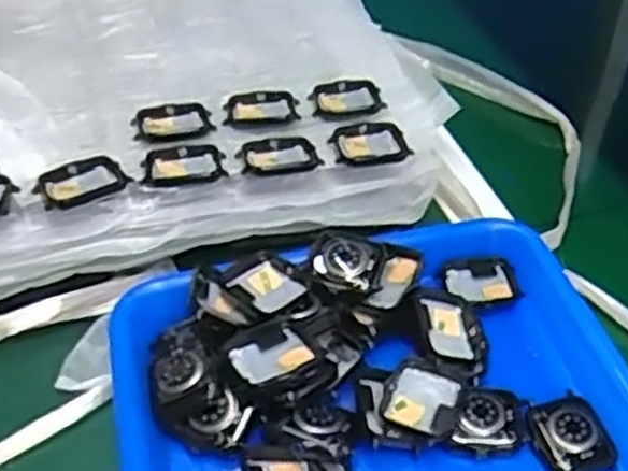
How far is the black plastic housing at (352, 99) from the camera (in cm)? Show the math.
Edges: (310, 99), (378, 88)
Actual span ≈ 4.6 cm
Span in the image = √((378 − 310)² + (99 − 88)²) = 69 px
Focal length ≈ 820 px
Depth = focal length × actual span ÷ span in the image = 820 × 4.6 ÷ 69 = 54.7 cm
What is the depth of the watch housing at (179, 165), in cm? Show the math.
Edges: (142, 166), (224, 156)
Actual span ≈ 4.9 cm
Span in the image = √((224 − 142)² + (166 − 156)²) = 83 px
Depth = focal length × actual span ÷ span in the image = 820 × 4.9 ÷ 83 = 48.4 cm
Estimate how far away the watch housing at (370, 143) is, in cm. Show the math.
Edges: (329, 143), (403, 135)
Actual span ≈ 4.7 cm
Span in the image = √((403 − 329)² + (143 − 135)²) = 74 px
Depth = focal length × actual span ÷ span in the image = 820 × 4.7 ÷ 74 = 52.1 cm
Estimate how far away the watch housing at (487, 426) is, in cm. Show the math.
Edges: (450, 438), (526, 437)
Actual span ≈ 3.9 cm
Span in the image = √((526 − 450)² + (438 − 437)²) = 76 px
Depth = focal length × actual span ÷ span in the image = 820 × 3.9 ÷ 76 = 42.1 cm
